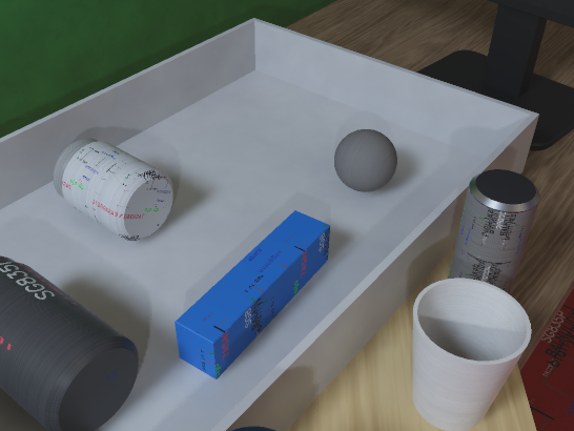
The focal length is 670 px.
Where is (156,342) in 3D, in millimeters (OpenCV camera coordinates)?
(-110, 106, 560)

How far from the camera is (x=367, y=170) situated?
2.244ft

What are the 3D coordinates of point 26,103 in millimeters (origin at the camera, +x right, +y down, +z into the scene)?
(-357, -154, 917)

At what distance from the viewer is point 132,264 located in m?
0.63

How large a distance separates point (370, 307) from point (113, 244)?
0.27 metres

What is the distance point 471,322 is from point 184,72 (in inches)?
19.40

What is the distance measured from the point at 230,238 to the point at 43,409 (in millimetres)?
268

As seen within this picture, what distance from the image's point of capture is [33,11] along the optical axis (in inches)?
34.21

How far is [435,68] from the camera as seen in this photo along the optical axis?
93.9cm

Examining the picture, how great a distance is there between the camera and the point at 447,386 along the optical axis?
461 mm

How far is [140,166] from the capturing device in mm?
632

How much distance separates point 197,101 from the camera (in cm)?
87.4

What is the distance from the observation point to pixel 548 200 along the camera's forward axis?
2.377 feet

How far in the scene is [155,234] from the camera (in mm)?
667

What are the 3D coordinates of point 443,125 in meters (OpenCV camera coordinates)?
(0.184, -0.106, 0.794)

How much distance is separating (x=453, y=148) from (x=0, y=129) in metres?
0.59
